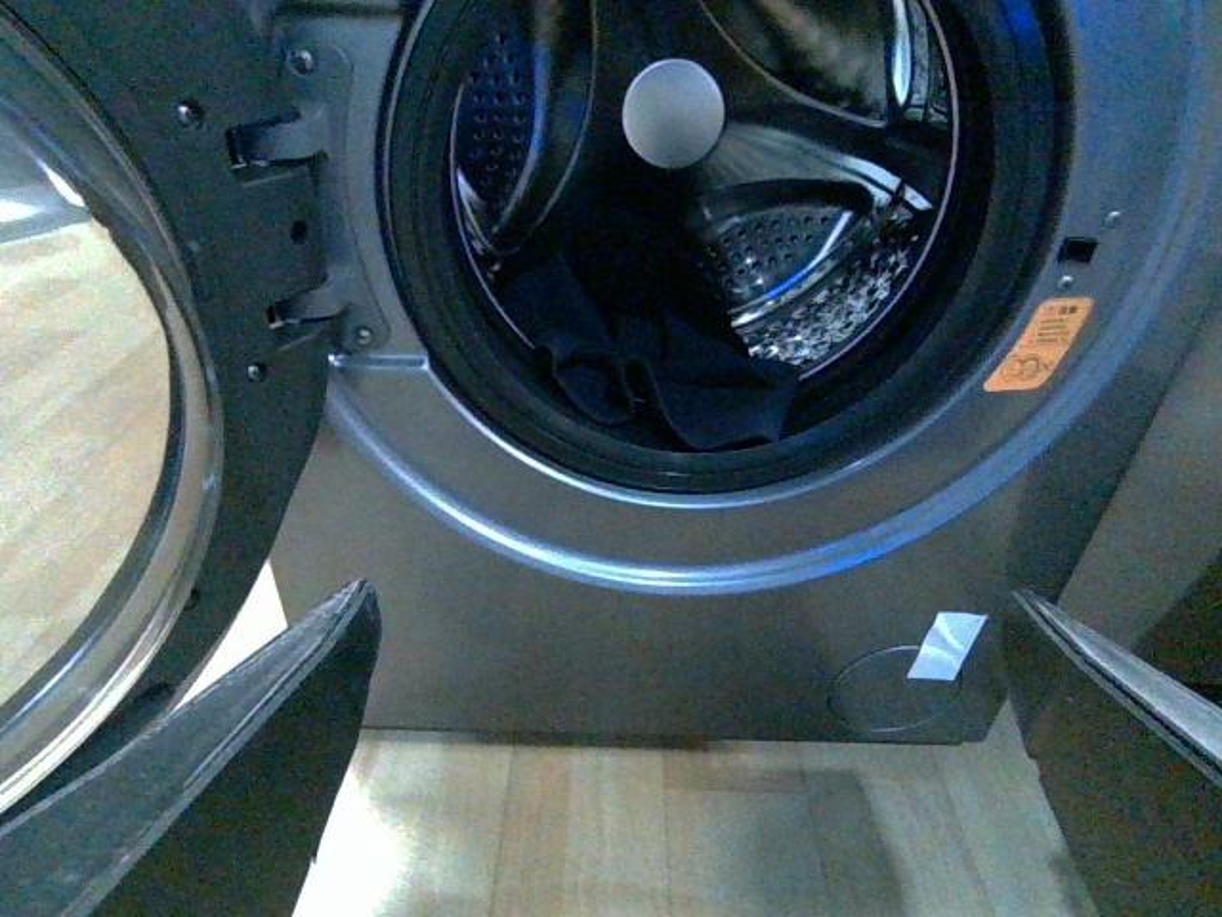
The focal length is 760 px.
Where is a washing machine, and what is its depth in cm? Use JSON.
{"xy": [631, 434], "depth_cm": 55.6}
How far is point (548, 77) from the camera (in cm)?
71.6
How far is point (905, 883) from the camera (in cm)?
58.8
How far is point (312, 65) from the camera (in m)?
0.35
